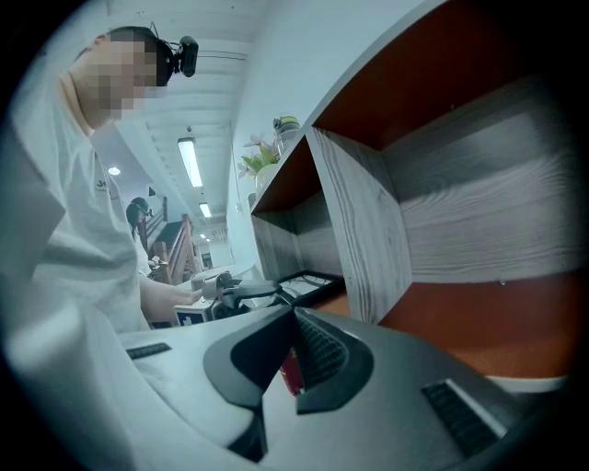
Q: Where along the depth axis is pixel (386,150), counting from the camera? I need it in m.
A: 0.162 m
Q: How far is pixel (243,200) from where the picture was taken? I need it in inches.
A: 45.2 in
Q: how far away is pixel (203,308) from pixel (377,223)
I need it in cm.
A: 24.1 cm
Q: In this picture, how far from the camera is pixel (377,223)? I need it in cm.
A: 13.0 cm
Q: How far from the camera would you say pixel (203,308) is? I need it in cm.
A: 15.8 cm
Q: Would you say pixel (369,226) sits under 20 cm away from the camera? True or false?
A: true
